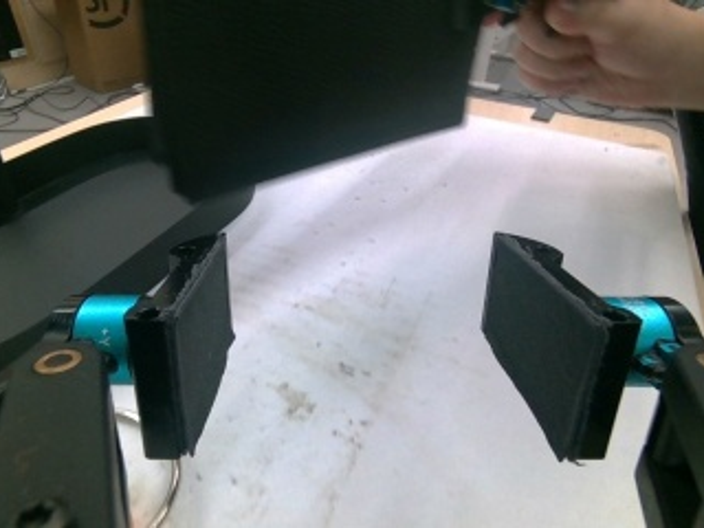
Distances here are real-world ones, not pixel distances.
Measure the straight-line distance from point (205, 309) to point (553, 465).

around 0.175 m

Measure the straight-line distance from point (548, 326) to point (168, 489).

around 0.160 m

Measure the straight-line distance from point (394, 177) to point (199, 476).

around 0.279 m

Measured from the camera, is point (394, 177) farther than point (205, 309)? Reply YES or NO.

YES

